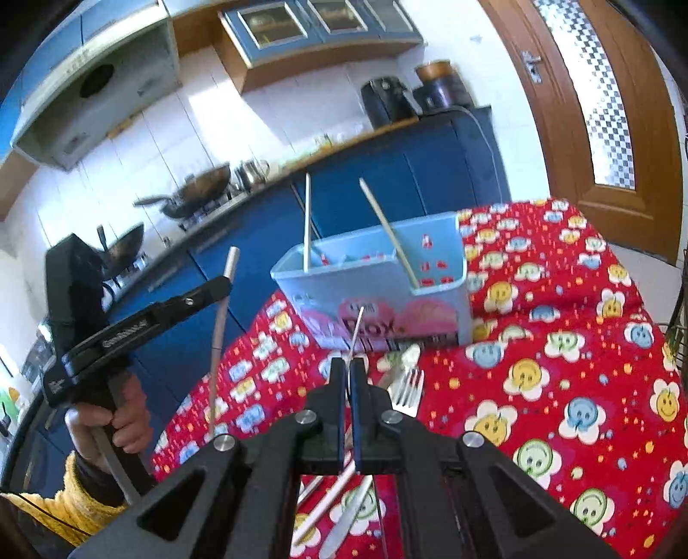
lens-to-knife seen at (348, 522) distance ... 13.6 centimeters
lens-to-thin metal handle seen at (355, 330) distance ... 25.2 centimeters
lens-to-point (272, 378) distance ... 30.7 centimeters
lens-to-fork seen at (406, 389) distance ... 21.1 centimeters
